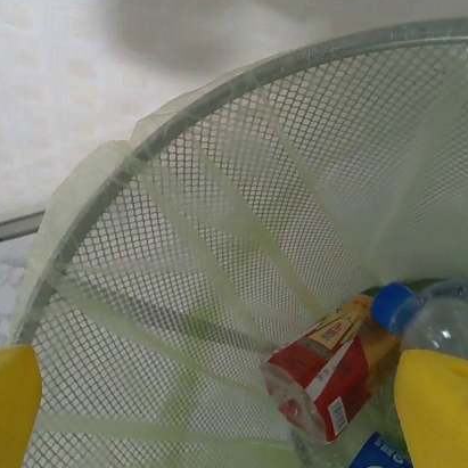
Query: If I'm looking into the lens and want the liner at [96, 183] moved next to the red-labelled bottle at [323, 366], do I move it to my right or left?
Result: Left
Query: Looking from the camera, on which side of the red-labelled bottle at [323, 366] would you find the liner at [96, 183], left or right?
Result: Left
